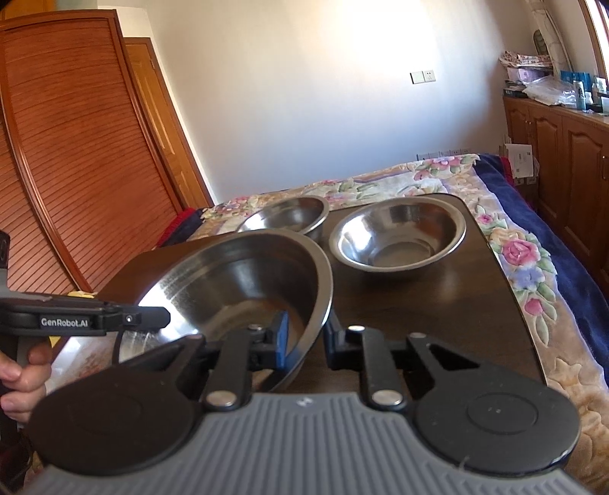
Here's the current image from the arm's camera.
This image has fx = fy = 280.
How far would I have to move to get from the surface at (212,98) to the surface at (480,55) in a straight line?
My estimate is 209.4 centimeters.
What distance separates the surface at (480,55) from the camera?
132.3 centimeters.
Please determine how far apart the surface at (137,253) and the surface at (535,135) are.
Around 224.6 centimeters.
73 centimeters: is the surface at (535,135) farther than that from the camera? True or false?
true
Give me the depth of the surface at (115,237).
Close to 100.4 centimeters.
